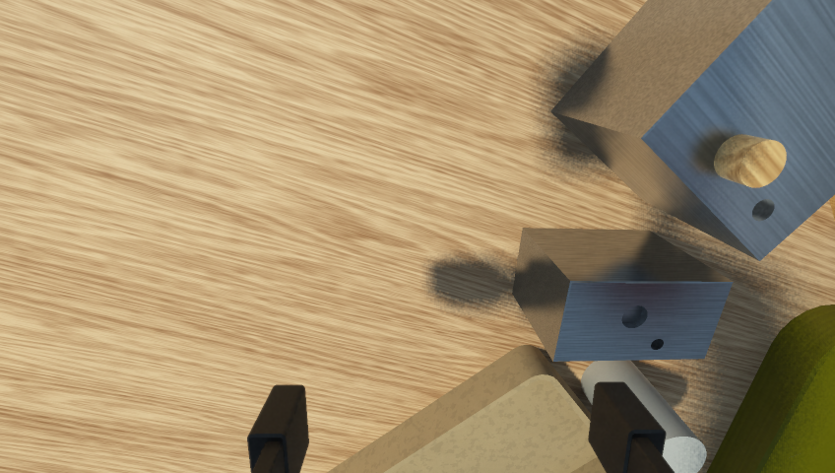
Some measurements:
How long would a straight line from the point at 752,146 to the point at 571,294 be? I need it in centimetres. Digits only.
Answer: 7.1
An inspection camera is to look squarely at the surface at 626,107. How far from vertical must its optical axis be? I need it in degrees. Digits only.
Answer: 90
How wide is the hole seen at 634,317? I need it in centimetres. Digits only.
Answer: 1.0
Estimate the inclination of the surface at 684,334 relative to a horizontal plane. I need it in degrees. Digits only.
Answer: 0
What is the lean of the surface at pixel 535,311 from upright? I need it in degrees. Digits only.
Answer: 0
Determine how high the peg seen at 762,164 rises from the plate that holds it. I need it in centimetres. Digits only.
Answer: 1.0
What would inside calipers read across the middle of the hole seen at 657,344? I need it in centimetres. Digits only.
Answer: 0.5
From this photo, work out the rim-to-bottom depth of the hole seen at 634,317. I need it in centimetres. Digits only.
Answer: 0.4
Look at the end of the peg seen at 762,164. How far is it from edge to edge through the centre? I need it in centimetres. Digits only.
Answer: 1.4
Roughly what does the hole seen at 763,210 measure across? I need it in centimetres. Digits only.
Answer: 0.7
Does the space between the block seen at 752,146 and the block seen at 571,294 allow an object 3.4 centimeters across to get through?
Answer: no
